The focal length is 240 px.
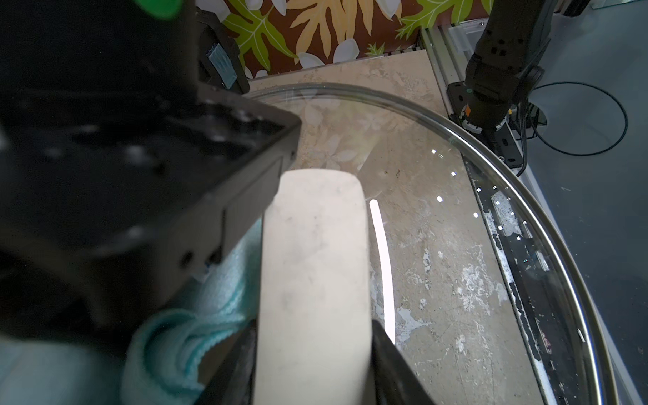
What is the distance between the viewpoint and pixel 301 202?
9.1cm

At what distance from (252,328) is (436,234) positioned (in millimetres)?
354

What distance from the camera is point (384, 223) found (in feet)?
1.310

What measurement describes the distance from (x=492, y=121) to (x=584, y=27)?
0.365 m

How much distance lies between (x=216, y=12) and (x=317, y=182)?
690mm

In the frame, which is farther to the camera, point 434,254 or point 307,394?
point 434,254

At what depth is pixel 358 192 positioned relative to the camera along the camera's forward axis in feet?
0.305

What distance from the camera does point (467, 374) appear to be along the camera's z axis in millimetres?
299

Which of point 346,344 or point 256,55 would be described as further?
point 256,55

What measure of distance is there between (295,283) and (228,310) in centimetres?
3.8

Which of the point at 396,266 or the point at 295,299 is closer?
the point at 295,299

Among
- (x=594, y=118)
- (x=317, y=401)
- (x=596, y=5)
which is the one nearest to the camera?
(x=317, y=401)

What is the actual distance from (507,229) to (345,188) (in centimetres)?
38.1

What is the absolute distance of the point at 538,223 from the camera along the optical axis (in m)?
0.157

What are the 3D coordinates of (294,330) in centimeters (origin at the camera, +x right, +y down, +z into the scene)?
(-1.0, 3.9, 7.8)

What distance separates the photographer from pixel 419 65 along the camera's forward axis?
1.821ft

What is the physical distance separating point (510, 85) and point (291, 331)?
0.422m

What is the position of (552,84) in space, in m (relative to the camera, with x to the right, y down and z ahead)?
(0.439, -0.213, 0.470)

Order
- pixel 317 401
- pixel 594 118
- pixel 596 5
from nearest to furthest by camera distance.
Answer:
1. pixel 317 401
2. pixel 594 118
3. pixel 596 5

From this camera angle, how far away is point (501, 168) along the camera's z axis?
6.76 inches

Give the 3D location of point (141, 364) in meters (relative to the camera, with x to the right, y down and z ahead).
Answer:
(-0.058, 0.048, 0.075)

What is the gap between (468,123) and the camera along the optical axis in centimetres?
43.8

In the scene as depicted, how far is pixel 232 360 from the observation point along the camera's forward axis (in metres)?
0.073
